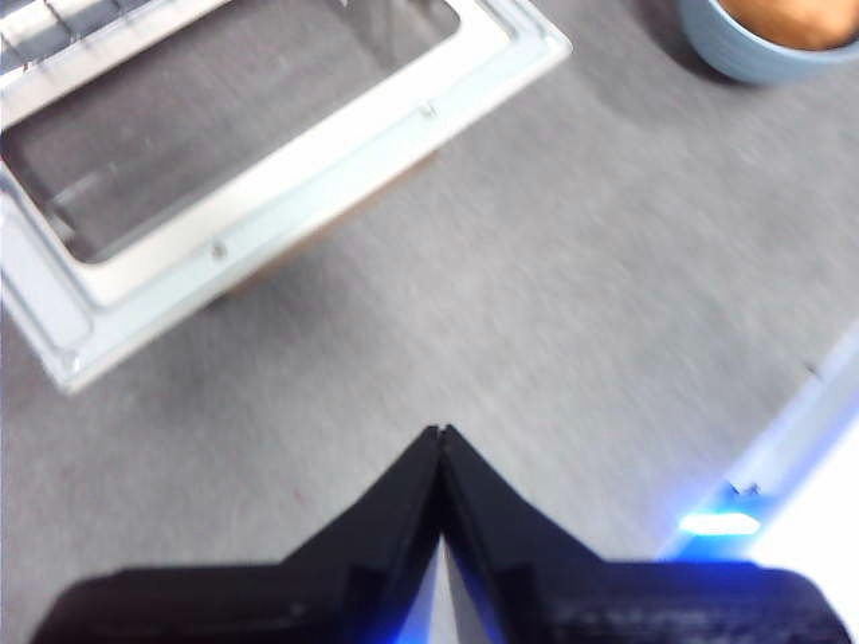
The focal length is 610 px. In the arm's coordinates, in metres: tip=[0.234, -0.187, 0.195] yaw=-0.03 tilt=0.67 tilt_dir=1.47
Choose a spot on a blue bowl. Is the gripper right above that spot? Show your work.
Blue bowl: at (741, 54)
Where the gripper would land: (422, 497)
Gap right in the picture ≈ 0.170 m
Gap up in the picture ≈ 0.231 m
Picture right, in the arm's axes = (cos(yaw), sin(yaw)) = (cos(-0.03), sin(-0.03)) = (1.000, -0.030)
Picture up, in the arm's axes = (-sin(yaw), cos(yaw)) = (0.030, 1.000)
Move = gap right × picture right + gap up × picture up = 0.170 × (1.000, -0.030) + 0.231 × (0.030, 1.000) = (0.177, 0.226) m
Goal = tip + move = (0.234, -0.187) + (0.177, 0.226) = (0.411, 0.039) m
Length of the move = √(0.177² + 0.226²) = 0.287 m
Lined up (within 0.02 m)? 0.287 ≥ 0.02, so no
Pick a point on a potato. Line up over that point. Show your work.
Potato: at (792, 23)
Where the gripper would land: (422, 497)
Gap right in the picture ≈ 0.203 m
Gap up in the picture ≈ 0.253 m
Picture right, in the arm's axes = (cos(yaw), sin(yaw)) = (cos(-0.03), sin(-0.03)) = (1.000, -0.030)
Picture up, in the arm's axes = (-sin(yaw), cos(yaw)) = (0.030, 1.000)
Move = gap right × picture right + gap up × picture up = 0.203 × (1.000, -0.030) + 0.253 × (0.030, 1.000) = (0.211, 0.247) m
Goal = tip + move = (0.234, -0.187) + (0.211, 0.247) = (0.445, 0.060) m
Length of the move = √(0.211² + 0.247²) = 0.325 m
Lined up before the move (within 0.02 m)? 0.325 ≥ 0.02, so no
